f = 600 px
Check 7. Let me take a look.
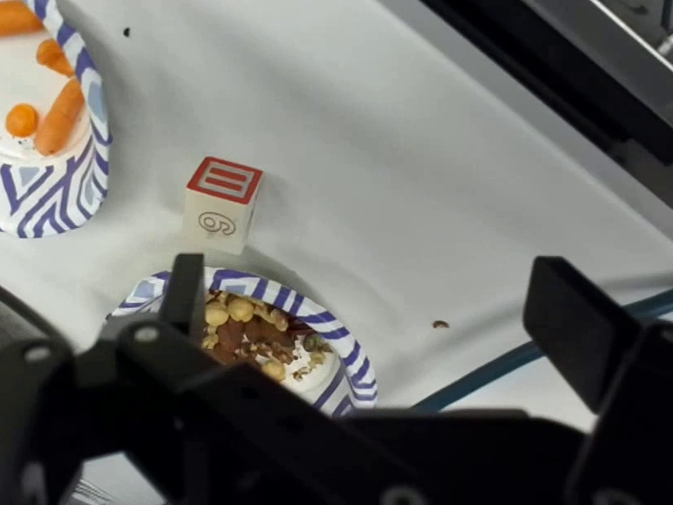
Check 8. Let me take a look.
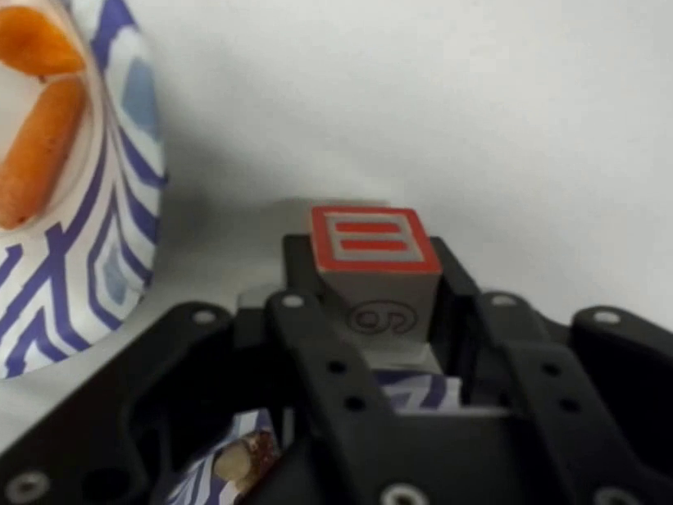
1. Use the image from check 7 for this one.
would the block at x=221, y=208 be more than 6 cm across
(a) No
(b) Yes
(a) No
